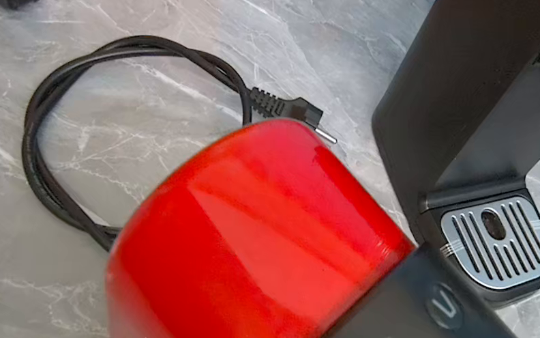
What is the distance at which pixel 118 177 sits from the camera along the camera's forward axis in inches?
13.58

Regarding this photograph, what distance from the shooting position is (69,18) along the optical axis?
0.416m

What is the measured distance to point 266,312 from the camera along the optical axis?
109mm

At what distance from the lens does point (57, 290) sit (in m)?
0.296

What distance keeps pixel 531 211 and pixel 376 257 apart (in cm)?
31.7

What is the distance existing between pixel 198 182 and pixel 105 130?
10.20 inches

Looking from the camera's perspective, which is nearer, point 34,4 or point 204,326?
point 204,326

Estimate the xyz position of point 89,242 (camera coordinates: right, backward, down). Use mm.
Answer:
(-109, -316, 46)

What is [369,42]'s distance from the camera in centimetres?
47.6

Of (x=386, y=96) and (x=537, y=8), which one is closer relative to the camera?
(x=537, y=8)

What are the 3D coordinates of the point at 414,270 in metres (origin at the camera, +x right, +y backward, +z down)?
(0.036, -0.108, 0.023)

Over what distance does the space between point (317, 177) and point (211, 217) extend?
0.096 feet

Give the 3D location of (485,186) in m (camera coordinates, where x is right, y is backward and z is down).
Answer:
(0.180, -0.359, 0.012)

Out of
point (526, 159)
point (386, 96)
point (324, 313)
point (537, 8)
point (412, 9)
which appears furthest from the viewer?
point (412, 9)

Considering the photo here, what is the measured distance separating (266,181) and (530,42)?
200mm

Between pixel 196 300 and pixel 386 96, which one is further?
pixel 386 96

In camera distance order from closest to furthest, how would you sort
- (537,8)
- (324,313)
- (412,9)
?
(324,313), (537,8), (412,9)

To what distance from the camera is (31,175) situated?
13.02 inches

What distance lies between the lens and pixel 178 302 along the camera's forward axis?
12.0cm

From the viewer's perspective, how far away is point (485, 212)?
1.158 feet

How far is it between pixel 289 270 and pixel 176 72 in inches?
12.50

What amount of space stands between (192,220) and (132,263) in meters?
0.021

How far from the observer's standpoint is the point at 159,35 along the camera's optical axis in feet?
1.393
